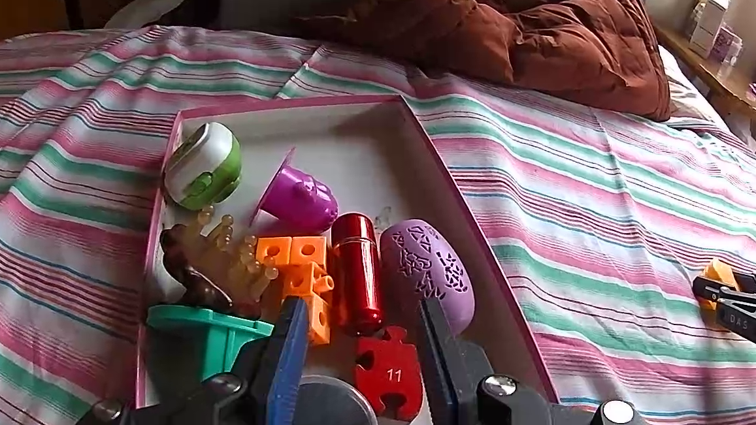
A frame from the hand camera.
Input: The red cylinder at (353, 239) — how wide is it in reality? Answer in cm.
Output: Approximately 2.4 centimetres.
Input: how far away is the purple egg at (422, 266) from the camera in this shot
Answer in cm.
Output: Approximately 20.8 centimetres.
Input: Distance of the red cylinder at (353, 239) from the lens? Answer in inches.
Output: Approximately 8.7 inches.
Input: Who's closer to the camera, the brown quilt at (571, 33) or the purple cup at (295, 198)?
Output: The purple cup.
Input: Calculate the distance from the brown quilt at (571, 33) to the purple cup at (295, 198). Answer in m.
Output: Approximately 0.434 metres.
